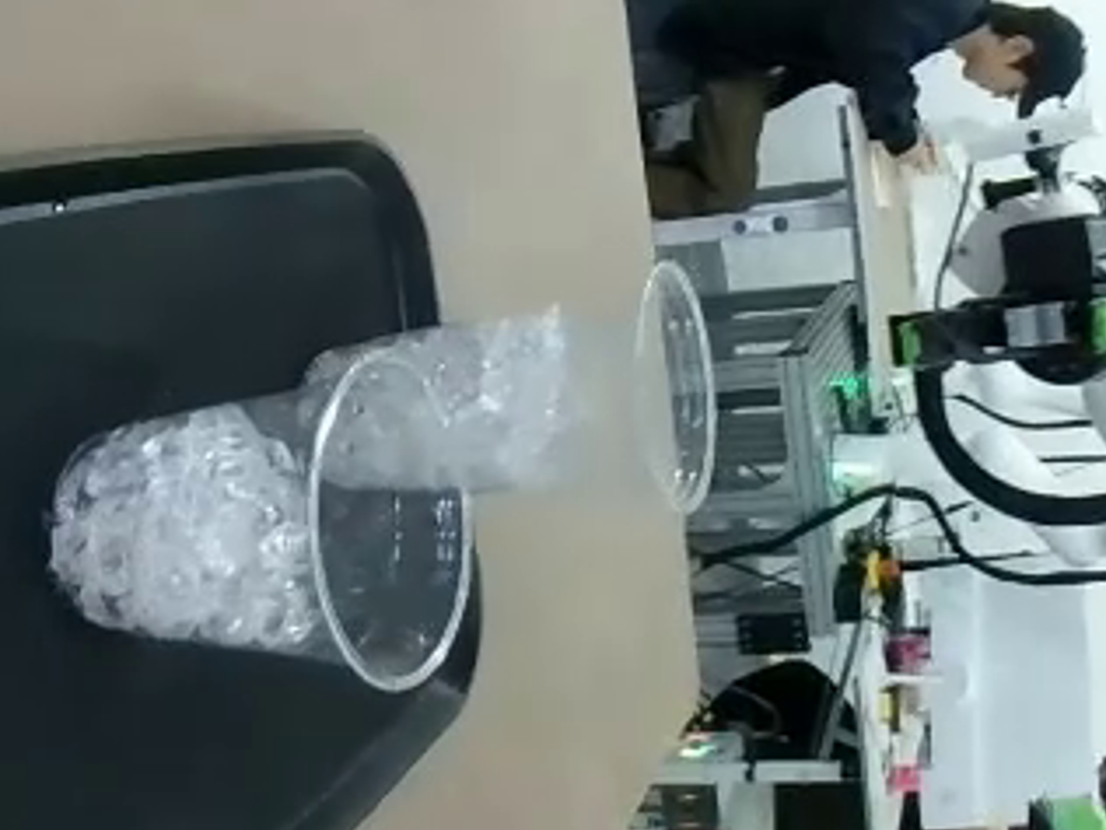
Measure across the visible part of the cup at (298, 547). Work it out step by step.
Real size: about 12.2 cm
Opposite edges: (81, 611), (467, 499)
Size in pixels = sqrt((467 - 81)^2 + (611 - 499)^2) = 402 px
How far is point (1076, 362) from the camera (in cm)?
61.3
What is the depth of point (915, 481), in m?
2.60
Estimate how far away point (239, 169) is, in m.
0.43
